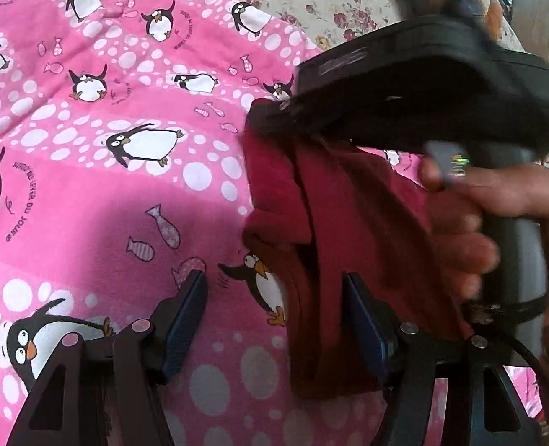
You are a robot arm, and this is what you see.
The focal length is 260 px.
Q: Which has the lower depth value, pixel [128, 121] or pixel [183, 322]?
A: Pixel [183, 322]
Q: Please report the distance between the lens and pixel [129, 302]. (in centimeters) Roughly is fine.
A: 9 centimeters
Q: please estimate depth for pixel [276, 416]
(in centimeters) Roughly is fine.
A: 9 centimeters
